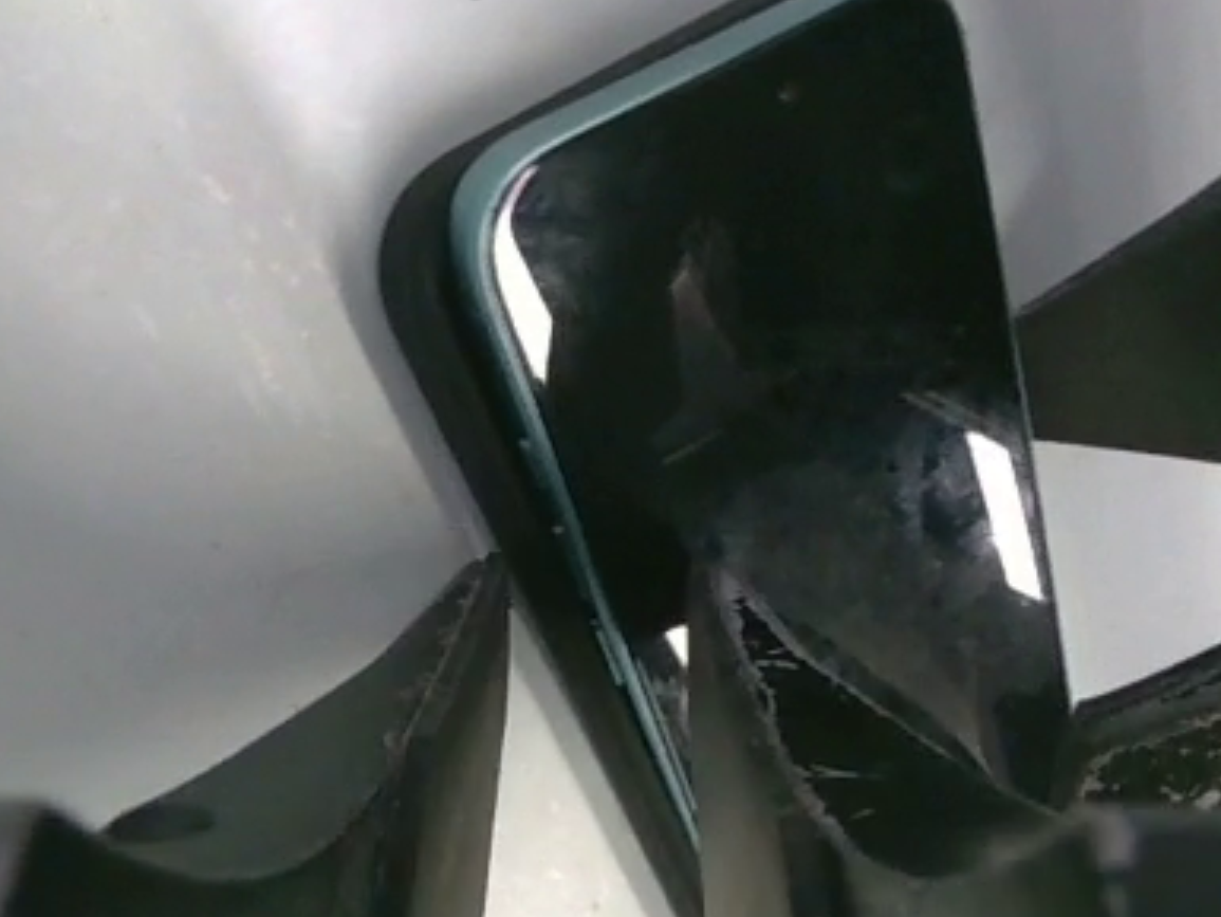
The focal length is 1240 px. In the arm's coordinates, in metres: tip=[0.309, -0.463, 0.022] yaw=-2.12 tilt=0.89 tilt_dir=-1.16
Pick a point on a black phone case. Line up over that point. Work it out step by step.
Black phone case: at (451, 363)
Going straight down, the gripper lands at: (585, 585)
Offset right in the picture ≈ -0.017 m
Offset up in the picture ≈ 0.027 m
Picture right, in the arm's axes = (cos(yaw), sin(yaw)) = (cos(-2.12), sin(-2.12)) = (-0.522, -0.853)
Picture up, in the arm's axes = (-sin(yaw), cos(yaw)) = (0.853, -0.522)
Move = offset right * picture right + offset up * picture up = -0.017 * (-0.522, -0.853) + 0.027 * (0.853, -0.522) = (0.032, 0.000) m
Goal = tip + move = (0.309, -0.463) + (0.032, 0.000) = (0.341, -0.463) m
Distance to move = sqrt(0.032^2 + 0.000^2) = 0.032 m
Lined up before the move (within 0.02 m)? 0.032 >= 0.02, so no
